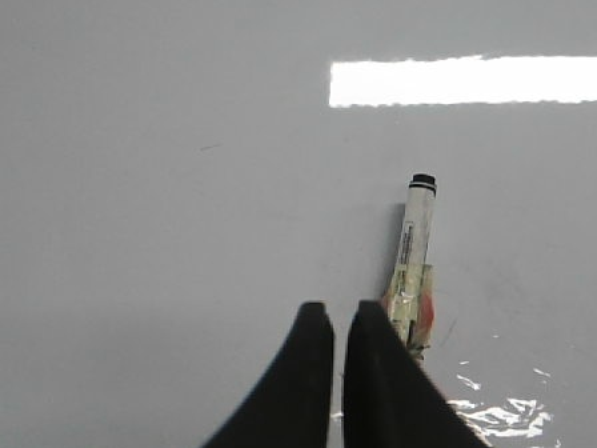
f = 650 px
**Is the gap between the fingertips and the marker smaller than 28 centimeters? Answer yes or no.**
Yes.

